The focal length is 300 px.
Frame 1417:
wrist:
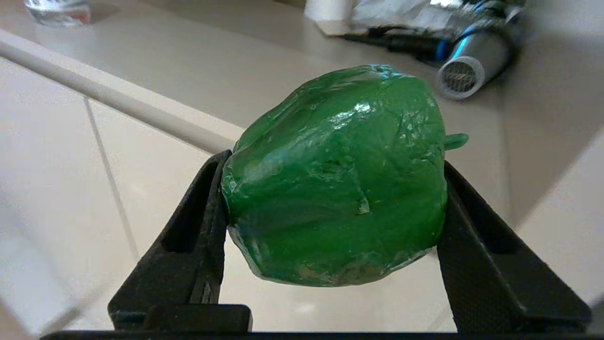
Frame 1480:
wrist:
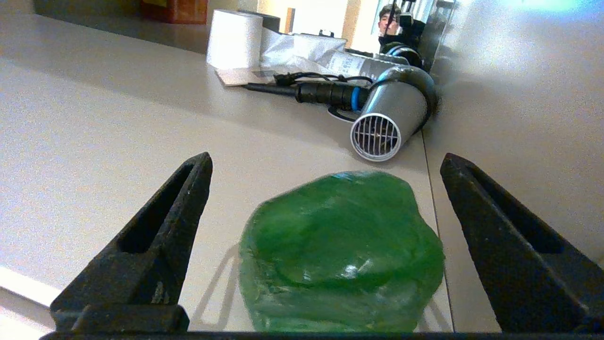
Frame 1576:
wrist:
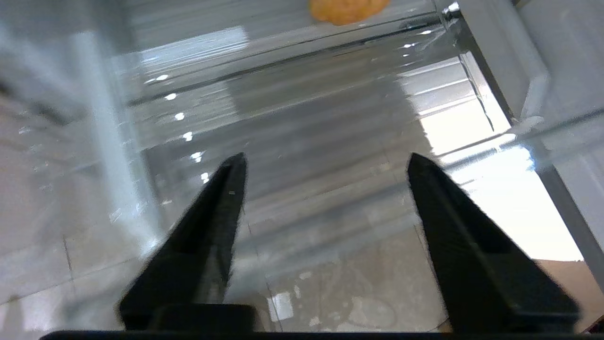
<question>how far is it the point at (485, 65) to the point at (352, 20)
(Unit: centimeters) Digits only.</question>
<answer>20.9</answer>
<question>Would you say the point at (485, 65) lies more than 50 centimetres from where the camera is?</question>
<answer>no</answer>
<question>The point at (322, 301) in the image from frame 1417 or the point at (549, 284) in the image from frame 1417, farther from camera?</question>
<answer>point at (322, 301) in the image from frame 1417</answer>
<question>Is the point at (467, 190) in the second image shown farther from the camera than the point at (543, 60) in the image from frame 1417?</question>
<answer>no</answer>
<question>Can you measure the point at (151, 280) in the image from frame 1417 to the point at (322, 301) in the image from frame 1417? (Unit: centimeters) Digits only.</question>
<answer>39.9</answer>
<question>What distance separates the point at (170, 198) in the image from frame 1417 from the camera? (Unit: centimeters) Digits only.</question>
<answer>43.0</answer>
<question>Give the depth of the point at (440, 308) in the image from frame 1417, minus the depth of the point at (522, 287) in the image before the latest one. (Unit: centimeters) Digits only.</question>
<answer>23.9</answer>
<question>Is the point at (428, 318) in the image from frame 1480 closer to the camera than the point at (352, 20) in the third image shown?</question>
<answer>yes</answer>
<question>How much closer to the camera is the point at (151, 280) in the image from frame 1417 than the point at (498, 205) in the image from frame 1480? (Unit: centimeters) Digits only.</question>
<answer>2.5</answer>
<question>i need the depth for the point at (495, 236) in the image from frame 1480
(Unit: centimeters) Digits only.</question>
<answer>8.7</answer>
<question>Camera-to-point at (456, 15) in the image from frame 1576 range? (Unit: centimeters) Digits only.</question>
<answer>41.6</answer>
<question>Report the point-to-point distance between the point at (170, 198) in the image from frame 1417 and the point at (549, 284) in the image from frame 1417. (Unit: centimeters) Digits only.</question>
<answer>43.7</answer>
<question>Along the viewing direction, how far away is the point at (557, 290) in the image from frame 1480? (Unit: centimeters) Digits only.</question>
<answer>6.6</answer>
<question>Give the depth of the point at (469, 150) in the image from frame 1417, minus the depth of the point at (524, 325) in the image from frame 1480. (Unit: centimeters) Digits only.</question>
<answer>24.3</answer>
